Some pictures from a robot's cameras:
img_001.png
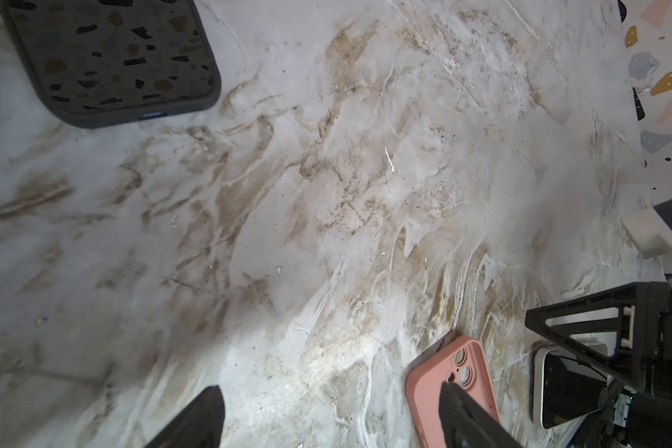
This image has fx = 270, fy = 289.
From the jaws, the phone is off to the left as seen in the photo.
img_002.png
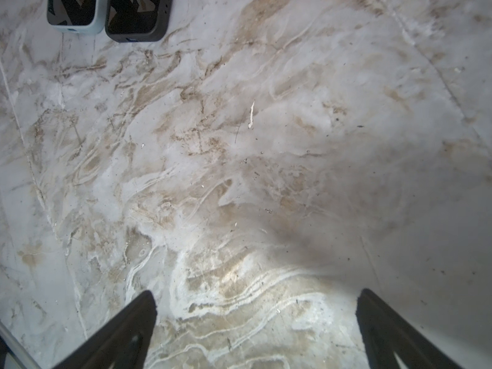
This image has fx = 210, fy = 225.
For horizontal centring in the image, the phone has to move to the right.
